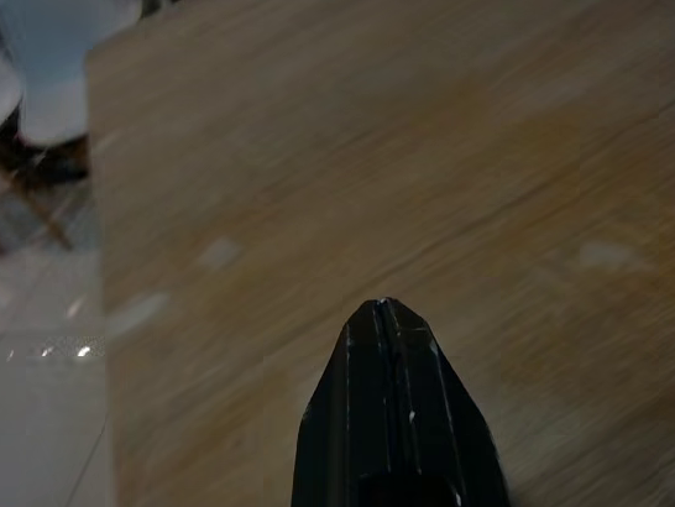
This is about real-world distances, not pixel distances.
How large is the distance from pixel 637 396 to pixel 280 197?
0.631 feet

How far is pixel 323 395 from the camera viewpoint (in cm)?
7.9

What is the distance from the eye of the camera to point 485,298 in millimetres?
187

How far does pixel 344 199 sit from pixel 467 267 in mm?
81

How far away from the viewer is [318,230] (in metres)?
0.244

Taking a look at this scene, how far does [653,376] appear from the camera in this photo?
0.152m

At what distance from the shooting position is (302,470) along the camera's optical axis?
0.070 metres

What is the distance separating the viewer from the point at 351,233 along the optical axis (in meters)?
0.235

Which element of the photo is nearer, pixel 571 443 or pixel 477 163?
pixel 571 443

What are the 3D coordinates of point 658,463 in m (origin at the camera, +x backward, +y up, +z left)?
(-0.137, -0.060, -0.093)

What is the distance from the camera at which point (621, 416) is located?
0.147m

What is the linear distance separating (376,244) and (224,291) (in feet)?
0.254

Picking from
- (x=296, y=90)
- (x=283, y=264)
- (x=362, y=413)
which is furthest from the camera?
(x=296, y=90)

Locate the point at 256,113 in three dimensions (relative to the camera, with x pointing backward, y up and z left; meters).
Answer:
(-0.351, 0.100, 0.057)

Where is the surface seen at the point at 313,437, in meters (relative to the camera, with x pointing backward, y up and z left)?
(-0.073, -0.028, 0.004)

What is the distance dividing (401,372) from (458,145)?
20.1cm

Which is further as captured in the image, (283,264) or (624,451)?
(283,264)

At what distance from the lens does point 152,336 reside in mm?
233

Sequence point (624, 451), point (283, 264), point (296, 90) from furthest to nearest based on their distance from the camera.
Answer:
point (296, 90), point (283, 264), point (624, 451)

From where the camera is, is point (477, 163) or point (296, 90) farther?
point (296, 90)

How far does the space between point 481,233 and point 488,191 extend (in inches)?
1.03

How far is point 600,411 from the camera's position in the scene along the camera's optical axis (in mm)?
150

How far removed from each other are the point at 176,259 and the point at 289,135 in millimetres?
108
